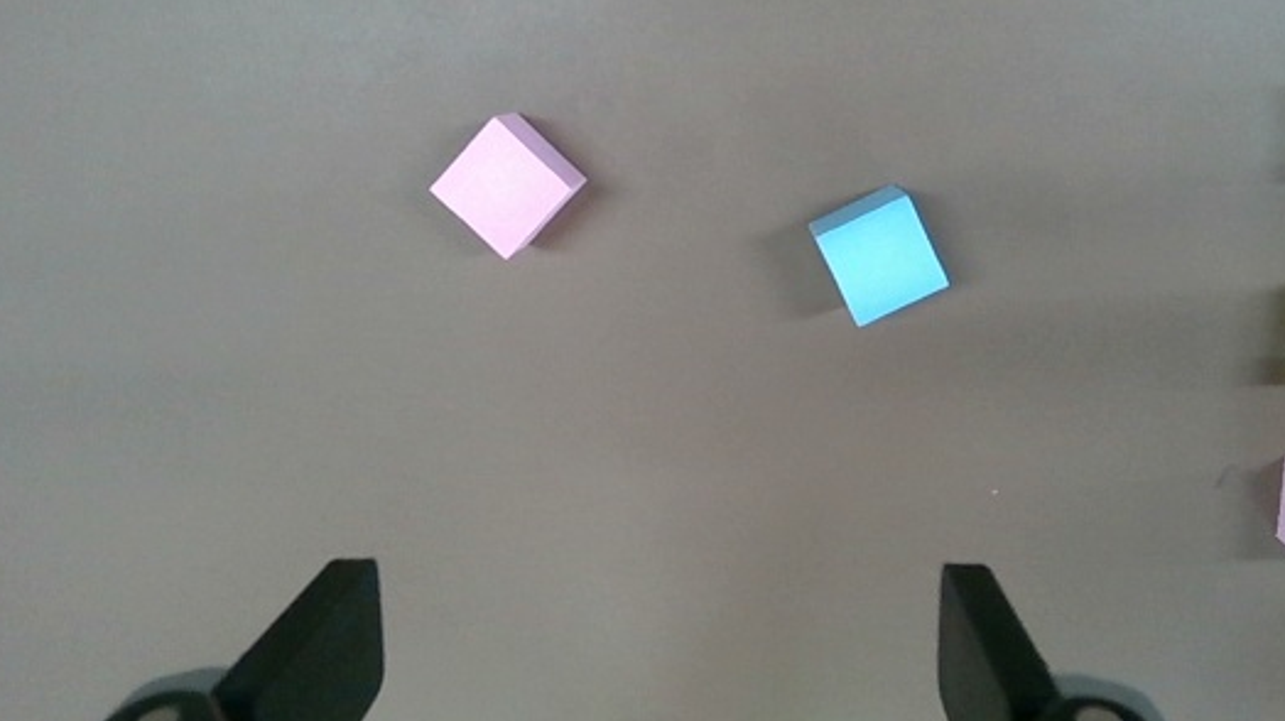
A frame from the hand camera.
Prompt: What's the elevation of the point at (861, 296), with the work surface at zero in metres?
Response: Roughly 0.063 meters.

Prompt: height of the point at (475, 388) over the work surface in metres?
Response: Roughly 0.000 meters.

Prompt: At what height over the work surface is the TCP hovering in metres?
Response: Roughly 0.466 meters.

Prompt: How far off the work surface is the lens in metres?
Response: Roughly 0.616 meters.

